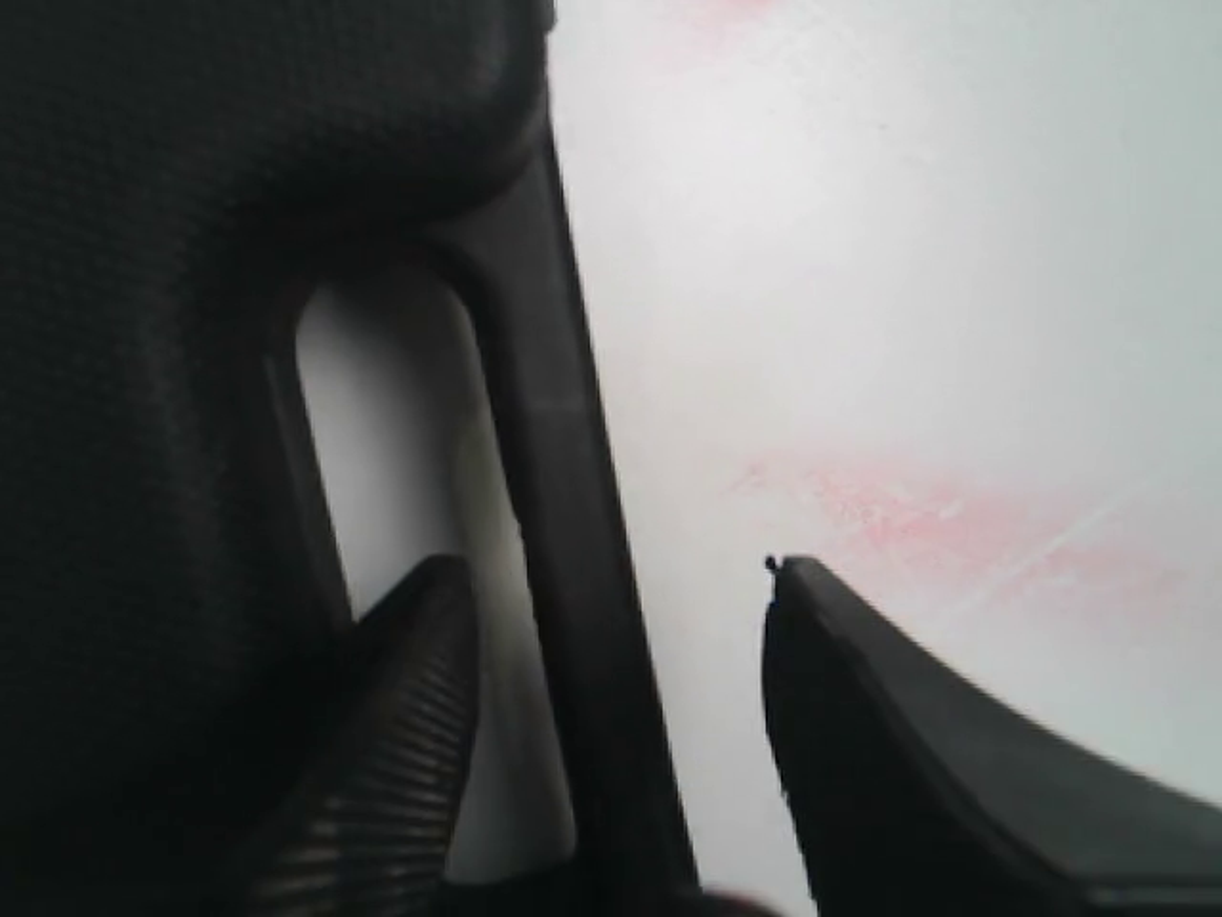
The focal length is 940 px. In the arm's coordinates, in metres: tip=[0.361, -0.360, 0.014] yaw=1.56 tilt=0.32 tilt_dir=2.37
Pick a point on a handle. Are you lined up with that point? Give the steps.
Handle: at (573, 488)
Going straight down, the gripper lands at: (620, 666)
Gap right in the image ≈ -0.006 m
Gap up in the image ≈ 0.024 m
Image right, in the arm's axes = (cos(yaw), sin(yaw)) = (cos(1.56), sin(1.56)) = (0.011, 1.000)
Image up, in the arm's axes = (-sin(yaw), cos(yaw)) = (-1.000, 0.011)
Move = gap right × image right + gap up × image up = -0.006 × (0.011, 1.000) + 0.024 × (-1.000, 0.011) = (-0.024, -0.006) m
New position = tip + move = (0.361, -0.360) + (-0.024, -0.006) = (0.337, -0.366) m
Length of the move = √((-0.024)² + (-0.006)²) = 0.025 m
Lined up (within 0.02 m)? 0.025 ≥ 0.02, so no
